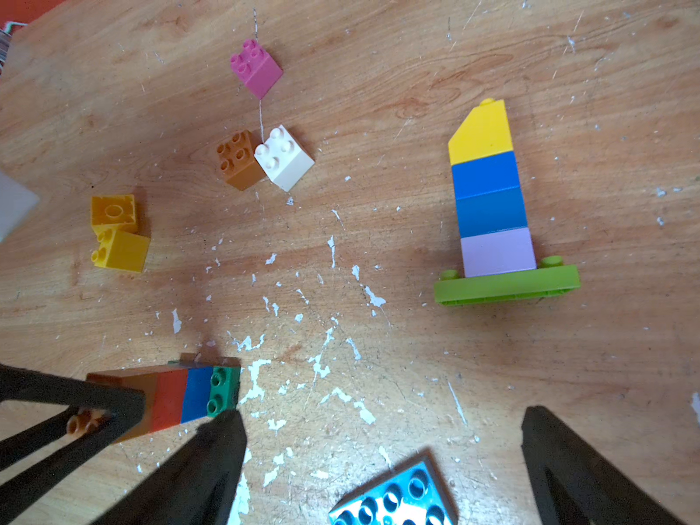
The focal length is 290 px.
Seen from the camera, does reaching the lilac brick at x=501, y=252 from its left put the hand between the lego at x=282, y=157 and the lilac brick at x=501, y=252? Yes.
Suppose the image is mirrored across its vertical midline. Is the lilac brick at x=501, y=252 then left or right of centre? Left.
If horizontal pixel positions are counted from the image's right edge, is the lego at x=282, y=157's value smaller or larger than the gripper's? Larger.
